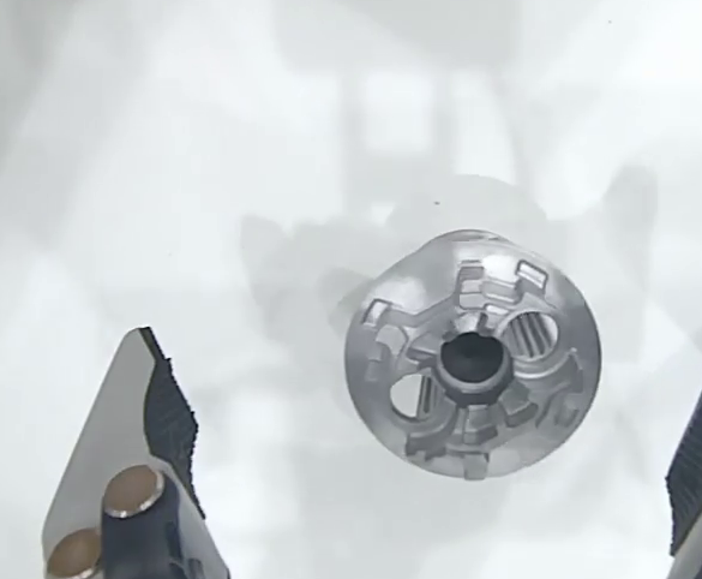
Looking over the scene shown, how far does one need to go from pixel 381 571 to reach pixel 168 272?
0.130 meters

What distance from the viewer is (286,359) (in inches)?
7.94

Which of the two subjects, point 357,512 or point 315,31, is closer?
point 315,31

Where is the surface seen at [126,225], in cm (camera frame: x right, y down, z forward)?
(-7.0, -1.9, 19.8)

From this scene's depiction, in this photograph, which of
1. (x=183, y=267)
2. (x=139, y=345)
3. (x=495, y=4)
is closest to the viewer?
(x=139, y=345)

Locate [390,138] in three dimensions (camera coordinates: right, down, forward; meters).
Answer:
(0.011, -0.044, 0.173)

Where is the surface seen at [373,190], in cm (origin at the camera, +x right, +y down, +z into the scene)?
(0.6, -2.9, 17.9)

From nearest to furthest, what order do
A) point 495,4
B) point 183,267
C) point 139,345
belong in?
point 139,345, point 495,4, point 183,267

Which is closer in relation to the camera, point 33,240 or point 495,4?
point 495,4

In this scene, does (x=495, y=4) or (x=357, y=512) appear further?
(x=357, y=512)

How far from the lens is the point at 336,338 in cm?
19.6

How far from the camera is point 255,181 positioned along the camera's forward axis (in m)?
0.185

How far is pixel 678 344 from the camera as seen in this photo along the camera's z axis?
0.173 m

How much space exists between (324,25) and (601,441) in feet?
0.523

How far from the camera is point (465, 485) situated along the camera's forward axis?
0.666 ft

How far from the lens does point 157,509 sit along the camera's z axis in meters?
0.085

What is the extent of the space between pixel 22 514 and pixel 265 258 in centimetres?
13.8

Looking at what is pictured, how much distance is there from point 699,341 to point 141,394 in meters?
0.159

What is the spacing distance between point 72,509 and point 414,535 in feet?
0.479

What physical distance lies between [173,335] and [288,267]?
0.046m

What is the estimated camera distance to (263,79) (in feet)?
0.576

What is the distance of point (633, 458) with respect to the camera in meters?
0.188

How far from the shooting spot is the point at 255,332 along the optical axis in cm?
20.1
